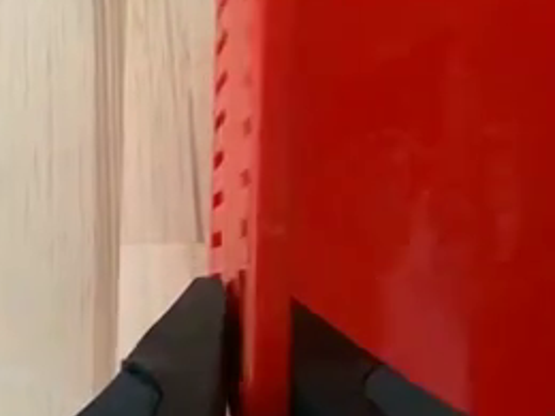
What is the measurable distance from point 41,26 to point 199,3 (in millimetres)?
54

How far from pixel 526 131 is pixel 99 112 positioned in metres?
0.127

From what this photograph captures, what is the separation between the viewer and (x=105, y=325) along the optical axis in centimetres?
21.0

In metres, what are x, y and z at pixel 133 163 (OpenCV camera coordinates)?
(-0.046, -0.014, 0.216)

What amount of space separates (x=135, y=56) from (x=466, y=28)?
100 millimetres

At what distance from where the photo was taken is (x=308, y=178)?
18.4 cm

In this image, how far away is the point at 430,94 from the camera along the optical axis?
0.644ft

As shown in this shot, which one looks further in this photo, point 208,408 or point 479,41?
point 479,41

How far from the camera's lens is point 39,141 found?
218 millimetres

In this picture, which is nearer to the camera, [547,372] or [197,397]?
[197,397]

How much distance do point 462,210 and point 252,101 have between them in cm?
11.9

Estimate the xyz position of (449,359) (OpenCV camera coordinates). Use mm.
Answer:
(44, 39, 189)

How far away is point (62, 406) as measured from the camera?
20.7 cm

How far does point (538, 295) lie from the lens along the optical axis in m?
0.198

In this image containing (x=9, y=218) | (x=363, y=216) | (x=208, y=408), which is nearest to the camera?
(x=208, y=408)

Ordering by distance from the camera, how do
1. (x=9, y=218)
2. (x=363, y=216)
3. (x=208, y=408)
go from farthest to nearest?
(x=9, y=218), (x=363, y=216), (x=208, y=408)

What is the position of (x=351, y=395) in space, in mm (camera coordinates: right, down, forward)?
(7, 18, 70)

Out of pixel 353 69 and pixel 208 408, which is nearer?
pixel 208 408

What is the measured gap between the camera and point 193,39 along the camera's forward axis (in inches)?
8.64

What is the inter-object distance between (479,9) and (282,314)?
0.149 metres

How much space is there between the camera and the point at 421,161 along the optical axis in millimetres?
194

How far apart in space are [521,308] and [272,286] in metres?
0.132

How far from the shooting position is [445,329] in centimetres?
19.0
